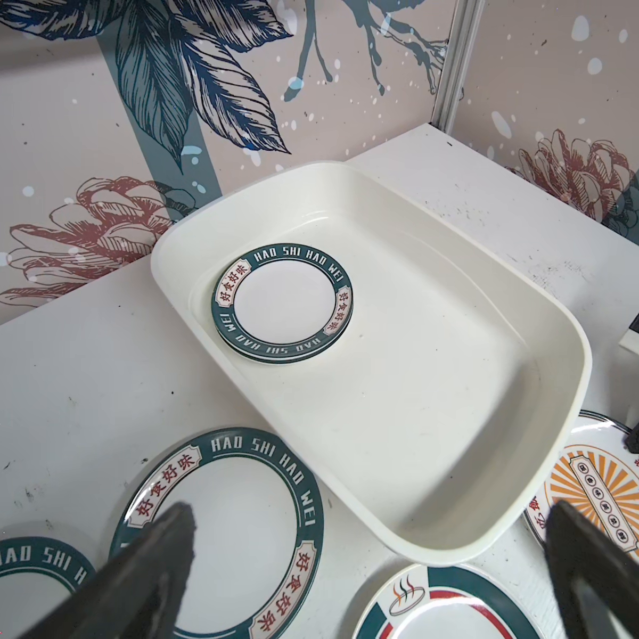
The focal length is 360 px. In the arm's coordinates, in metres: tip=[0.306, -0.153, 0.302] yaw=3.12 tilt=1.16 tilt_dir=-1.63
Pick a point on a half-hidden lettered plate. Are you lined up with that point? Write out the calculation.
Half-hidden lettered plate: at (432, 602)
Going straight down, the gripper lands at: (340, 601)
Error right in the image ≈ 0.081 m
Error up in the image ≈ -0.001 m
Image right, in the arm's axes = (cos(yaw), sin(yaw)) = (cos(3.12), sin(3.12)) = (-1.000, 0.022)
Image up, in the arm's axes = (-sin(yaw), cos(yaw)) = (-0.022, -1.000)
Move = error right × image right + error up × image up = 0.081 × (-1.000, 0.022) + (-0.001) × (-0.022, -1.000) = (-0.081, 0.003) m
New position = tip + move = (0.306, -0.153) + (-0.081, 0.003) = (0.225, -0.150) m
Length of the move = √((-0.081)² + 0.003²) = 0.081 m
Lined up (within 0.02 m)? 0.081 ≥ 0.02, so no
